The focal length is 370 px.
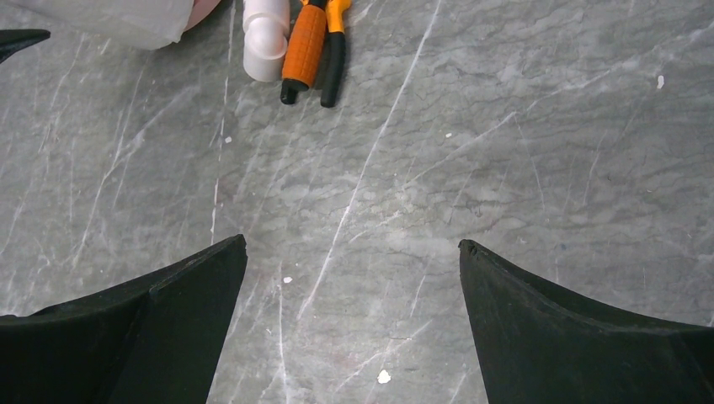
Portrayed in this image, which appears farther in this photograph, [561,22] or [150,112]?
[150,112]

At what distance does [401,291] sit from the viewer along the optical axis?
26.7cm

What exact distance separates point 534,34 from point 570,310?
234mm

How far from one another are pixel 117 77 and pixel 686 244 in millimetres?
532

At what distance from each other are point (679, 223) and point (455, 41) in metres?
0.185

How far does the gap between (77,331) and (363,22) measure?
0.970ft

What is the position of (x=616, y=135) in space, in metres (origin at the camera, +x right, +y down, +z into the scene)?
(0.158, -0.040, 0.226)

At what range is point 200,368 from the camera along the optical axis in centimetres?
11.1

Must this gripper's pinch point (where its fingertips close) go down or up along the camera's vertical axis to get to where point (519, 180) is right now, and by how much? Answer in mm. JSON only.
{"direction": "up", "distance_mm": 32}

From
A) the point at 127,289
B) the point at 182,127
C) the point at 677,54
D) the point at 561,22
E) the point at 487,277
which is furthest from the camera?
the point at 182,127

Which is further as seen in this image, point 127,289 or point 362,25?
point 362,25

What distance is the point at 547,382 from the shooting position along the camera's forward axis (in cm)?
7.7

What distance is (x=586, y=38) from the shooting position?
9.37 inches

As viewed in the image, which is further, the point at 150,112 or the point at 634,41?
the point at 150,112

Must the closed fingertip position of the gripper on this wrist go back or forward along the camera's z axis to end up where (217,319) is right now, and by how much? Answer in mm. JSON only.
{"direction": "back", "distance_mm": 26}

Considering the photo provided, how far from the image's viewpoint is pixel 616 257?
0.722ft

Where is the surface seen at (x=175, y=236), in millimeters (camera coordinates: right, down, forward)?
(-183, 35, 353)

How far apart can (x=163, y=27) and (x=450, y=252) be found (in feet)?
1.015

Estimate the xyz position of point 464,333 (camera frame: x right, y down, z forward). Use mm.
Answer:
(69, 91, 248)

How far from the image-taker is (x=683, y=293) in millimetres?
207

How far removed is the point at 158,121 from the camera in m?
0.377

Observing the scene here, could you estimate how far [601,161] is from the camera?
228 mm

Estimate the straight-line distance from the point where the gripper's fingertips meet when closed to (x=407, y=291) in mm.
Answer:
131

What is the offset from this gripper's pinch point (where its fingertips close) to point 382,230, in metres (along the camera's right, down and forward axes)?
(0.020, 0.004, 0.127)

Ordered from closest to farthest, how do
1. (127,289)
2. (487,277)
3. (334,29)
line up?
(127,289), (487,277), (334,29)

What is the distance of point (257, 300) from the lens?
1.022 ft

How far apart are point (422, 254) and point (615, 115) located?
153mm
